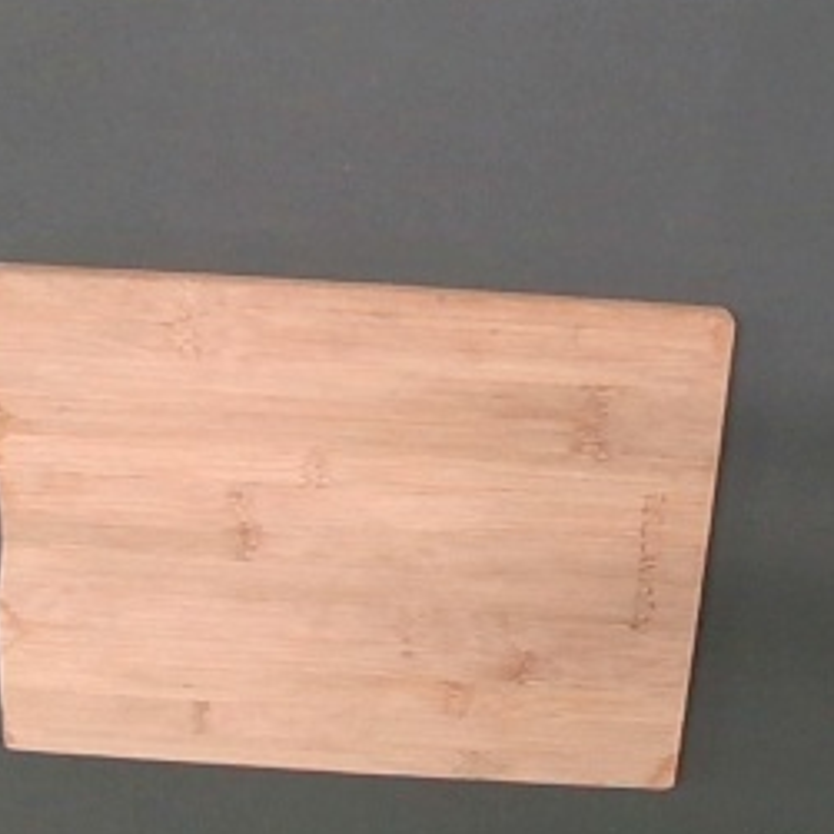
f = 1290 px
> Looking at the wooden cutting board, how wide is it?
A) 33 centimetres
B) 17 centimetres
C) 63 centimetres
A) 33 centimetres
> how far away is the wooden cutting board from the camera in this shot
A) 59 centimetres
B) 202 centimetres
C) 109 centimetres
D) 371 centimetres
A) 59 centimetres
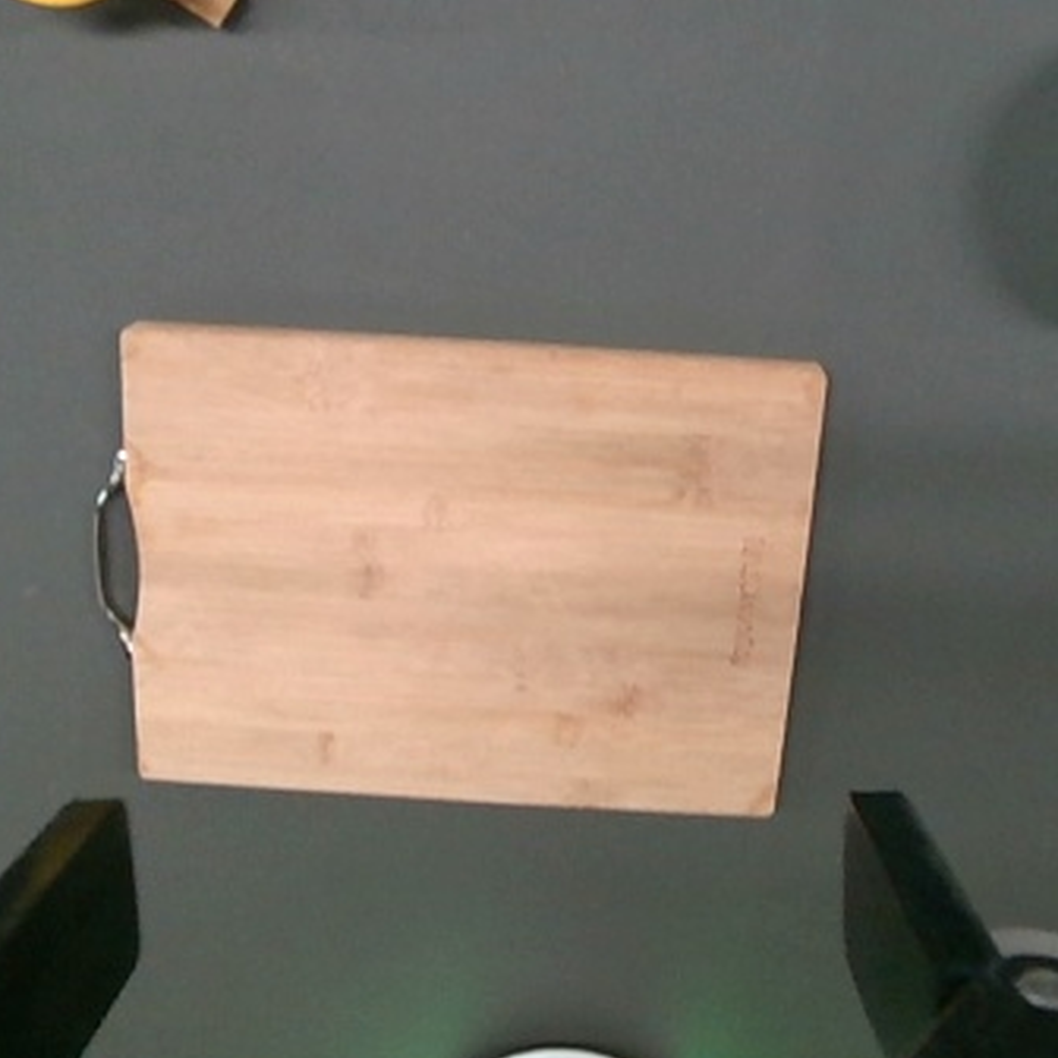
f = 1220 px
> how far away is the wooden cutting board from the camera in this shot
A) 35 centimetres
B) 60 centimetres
B) 60 centimetres
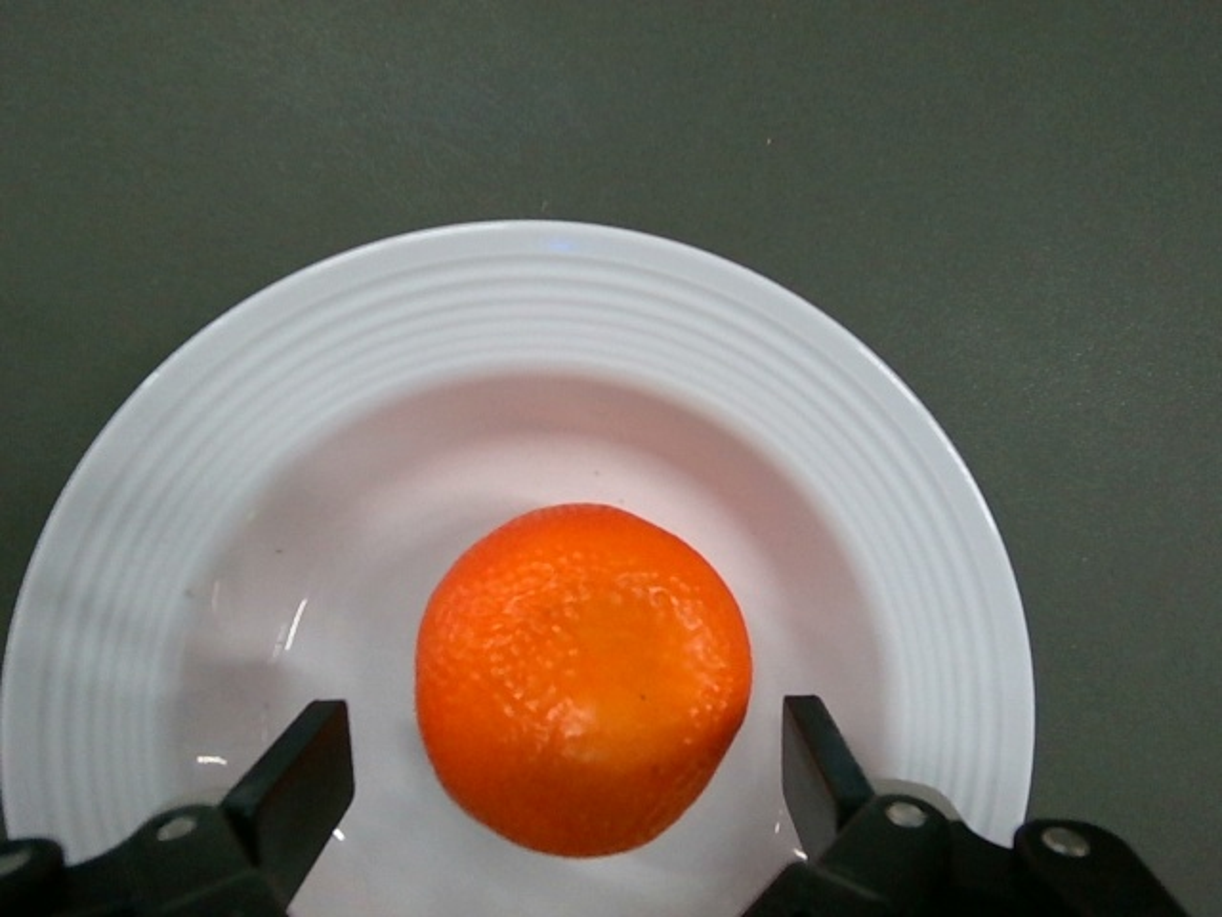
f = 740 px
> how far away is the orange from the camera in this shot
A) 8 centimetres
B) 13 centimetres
B) 13 centimetres
